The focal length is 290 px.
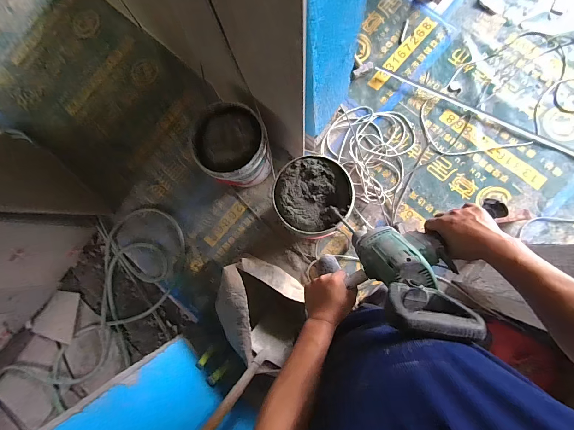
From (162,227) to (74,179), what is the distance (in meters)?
0.57

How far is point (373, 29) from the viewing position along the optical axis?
1470mm

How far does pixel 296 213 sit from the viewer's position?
3.721 feet

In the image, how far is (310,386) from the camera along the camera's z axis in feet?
1.46

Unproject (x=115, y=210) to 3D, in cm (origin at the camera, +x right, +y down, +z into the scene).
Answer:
(-89.8, -2.3, 154.0)

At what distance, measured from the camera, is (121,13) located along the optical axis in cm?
161.8

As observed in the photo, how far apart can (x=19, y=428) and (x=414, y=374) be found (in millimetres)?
2195

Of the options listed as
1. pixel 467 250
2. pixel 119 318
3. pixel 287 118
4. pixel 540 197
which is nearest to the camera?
pixel 467 250

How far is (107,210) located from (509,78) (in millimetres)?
2082

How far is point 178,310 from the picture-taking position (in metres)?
1.49

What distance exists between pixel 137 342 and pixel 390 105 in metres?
1.77

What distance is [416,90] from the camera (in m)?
1.43

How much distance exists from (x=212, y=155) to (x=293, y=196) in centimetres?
37.5

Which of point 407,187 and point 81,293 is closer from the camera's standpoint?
point 407,187

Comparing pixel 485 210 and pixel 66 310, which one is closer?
pixel 485 210

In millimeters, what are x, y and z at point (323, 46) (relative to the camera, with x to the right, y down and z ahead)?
(96, -441, 768)

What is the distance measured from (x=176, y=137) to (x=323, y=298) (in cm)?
134.2

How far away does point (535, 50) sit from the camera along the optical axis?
1.38 meters

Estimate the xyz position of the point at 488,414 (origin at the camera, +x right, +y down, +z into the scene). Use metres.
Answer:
(0.176, 0.174, 0.257)

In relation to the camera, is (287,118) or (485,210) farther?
(287,118)

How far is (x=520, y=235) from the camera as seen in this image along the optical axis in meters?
1.33

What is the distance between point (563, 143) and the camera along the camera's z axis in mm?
1344

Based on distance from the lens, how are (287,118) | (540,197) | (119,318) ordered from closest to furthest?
(287,118) < (540,197) < (119,318)
